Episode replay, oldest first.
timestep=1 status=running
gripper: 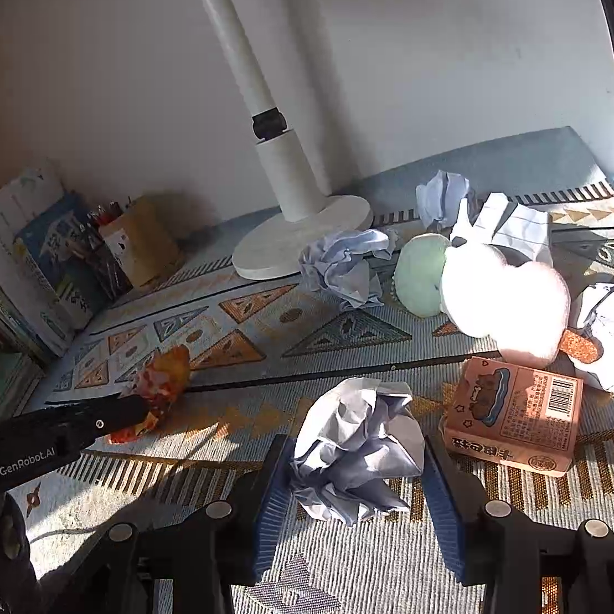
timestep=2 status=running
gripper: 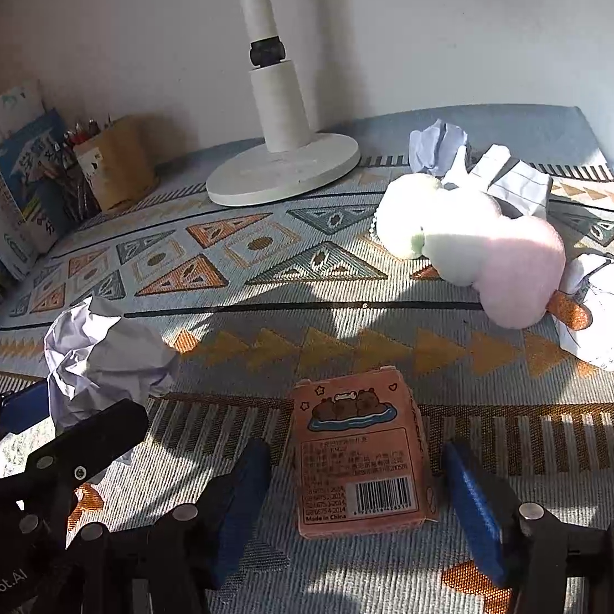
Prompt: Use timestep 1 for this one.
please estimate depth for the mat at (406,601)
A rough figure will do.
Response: approximately 0.10 m

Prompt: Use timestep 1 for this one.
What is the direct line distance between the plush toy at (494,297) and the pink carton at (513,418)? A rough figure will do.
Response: approximately 0.06 m

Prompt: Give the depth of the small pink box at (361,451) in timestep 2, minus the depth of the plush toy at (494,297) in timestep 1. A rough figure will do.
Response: -0.05 m

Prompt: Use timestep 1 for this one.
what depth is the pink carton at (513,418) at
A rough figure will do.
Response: approximately 0.12 m

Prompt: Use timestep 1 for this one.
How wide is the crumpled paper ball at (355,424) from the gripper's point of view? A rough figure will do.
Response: approximately 0.04 m

